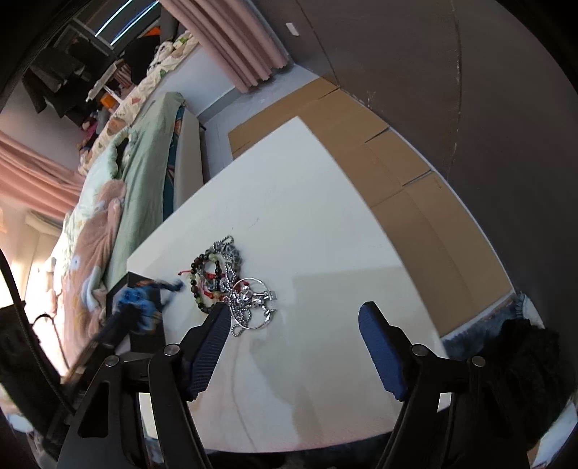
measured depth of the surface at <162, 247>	32.3 centimeters.
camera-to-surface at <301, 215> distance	21.8 centimeters.
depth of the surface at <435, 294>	49.1 centimeters.
